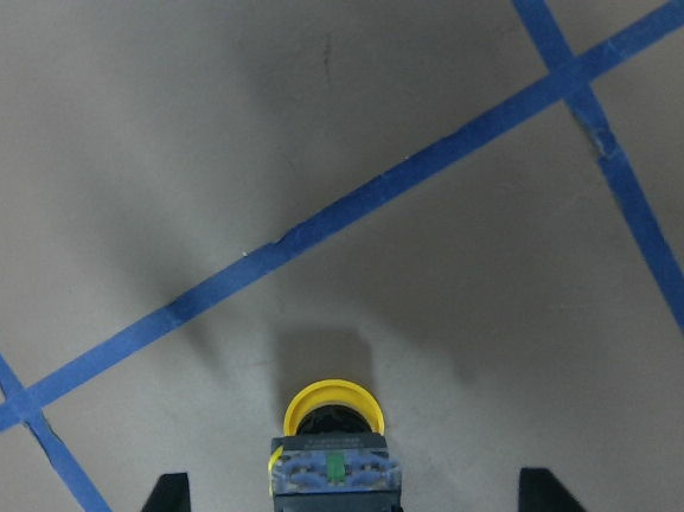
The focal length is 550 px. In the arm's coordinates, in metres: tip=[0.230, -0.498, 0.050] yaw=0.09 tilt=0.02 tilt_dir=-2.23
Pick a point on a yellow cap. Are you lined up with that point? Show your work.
Yellow cap: pixel (330, 391)
Spot straight below the gripper: (350, 483)
Offset right in the picture ≈ -0.005 m
Offset up in the picture ≈ 0.010 m
Picture right, in the arm's axes = (cos(yaw), sin(yaw)) = (cos(0.09), sin(0.09)) = (0.996, 0.090)
Picture up, in the arm's axes = (-sin(yaw), cos(yaw)) = (-0.090, 0.996)
Move = offset right · picture right + offset up · picture up = -0.005 · (0.996, 0.090) + 0.010 · (-0.090, 0.996) = (-0.006, 0.010) m
Goal = tip + move = (0.230, -0.498) + (-0.006, 0.010) = (0.224, -0.488) m
Distance to move = √((-0.006)² + 0.010²) = 0.012 m
Lined up (within 0.02 m)? 0.012 < 0.02, so yes
